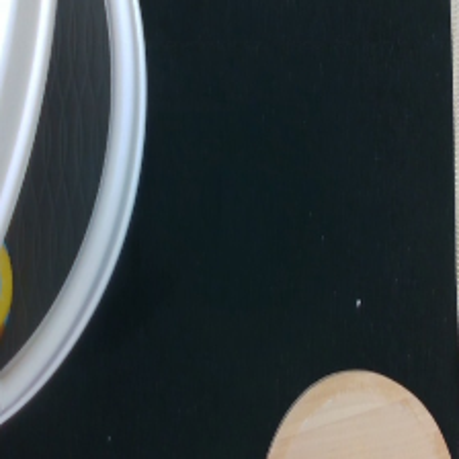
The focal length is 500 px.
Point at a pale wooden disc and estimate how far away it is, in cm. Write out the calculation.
Position in the image: (359, 421)
Opposite edges: (285, 414), (431, 414)
Size in the image = 431 - 285 = 146 px
Actual size ≈ 9.2 cm
Depth = focal length * actual size / size in the image = 500 * 9.2 / 146 = 31.5 cm
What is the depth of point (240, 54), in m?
0.33
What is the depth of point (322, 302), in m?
0.33
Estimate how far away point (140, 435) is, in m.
0.32
